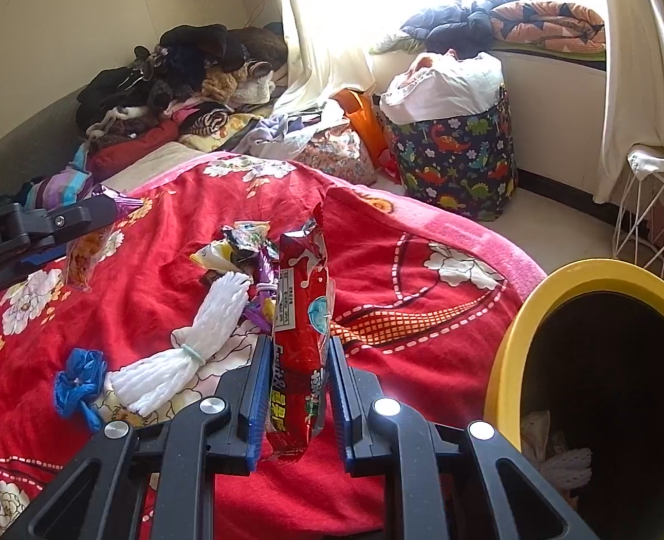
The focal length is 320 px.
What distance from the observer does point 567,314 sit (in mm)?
199

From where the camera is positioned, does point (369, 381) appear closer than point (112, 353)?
Yes

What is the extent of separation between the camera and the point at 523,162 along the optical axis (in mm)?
1170

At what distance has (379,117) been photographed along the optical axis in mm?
1501

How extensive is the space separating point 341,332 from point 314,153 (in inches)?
47.56

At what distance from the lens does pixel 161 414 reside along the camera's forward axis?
194mm

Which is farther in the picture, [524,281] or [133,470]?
[524,281]

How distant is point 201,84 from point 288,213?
4.851 ft

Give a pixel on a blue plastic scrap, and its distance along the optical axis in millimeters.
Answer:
(78,385), 189 millimeters

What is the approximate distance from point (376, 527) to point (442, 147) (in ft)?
3.626

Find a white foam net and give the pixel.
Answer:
(194,352)

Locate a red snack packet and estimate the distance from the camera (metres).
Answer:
(301, 331), 0.112 metres

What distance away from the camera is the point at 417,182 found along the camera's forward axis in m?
1.226

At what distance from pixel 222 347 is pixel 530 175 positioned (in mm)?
1454

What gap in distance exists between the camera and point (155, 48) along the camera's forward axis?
1.274 meters

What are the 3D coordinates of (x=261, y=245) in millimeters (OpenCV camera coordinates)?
(-74, -27, 330)

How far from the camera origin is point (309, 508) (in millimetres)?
149

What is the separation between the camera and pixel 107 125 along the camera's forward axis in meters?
1.185

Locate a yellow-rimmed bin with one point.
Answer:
[512, 342]

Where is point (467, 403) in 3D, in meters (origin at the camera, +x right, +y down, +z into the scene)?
(0.101, 0.096, 0.200)

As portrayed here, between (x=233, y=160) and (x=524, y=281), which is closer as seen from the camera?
(x=524, y=281)
